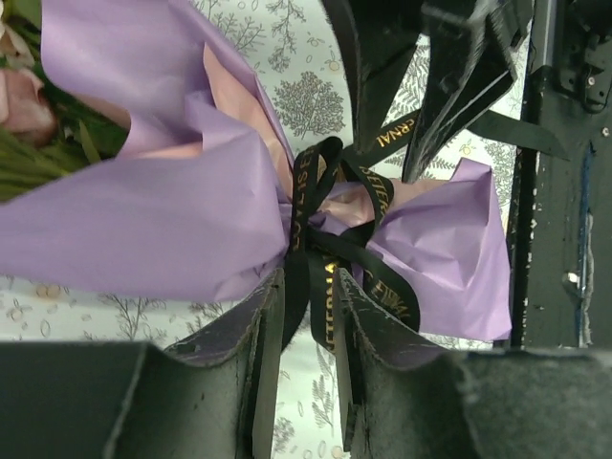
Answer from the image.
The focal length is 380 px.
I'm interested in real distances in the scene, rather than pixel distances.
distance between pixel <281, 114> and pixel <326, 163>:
8.0 cm
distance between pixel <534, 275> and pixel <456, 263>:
15.8 cm
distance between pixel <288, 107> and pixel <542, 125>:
26.1 cm
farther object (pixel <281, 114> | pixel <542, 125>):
Pixel <542, 125>
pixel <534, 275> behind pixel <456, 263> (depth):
10.7 cm
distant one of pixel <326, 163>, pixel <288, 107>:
Pixel <288, 107>
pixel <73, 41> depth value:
19.8 cm
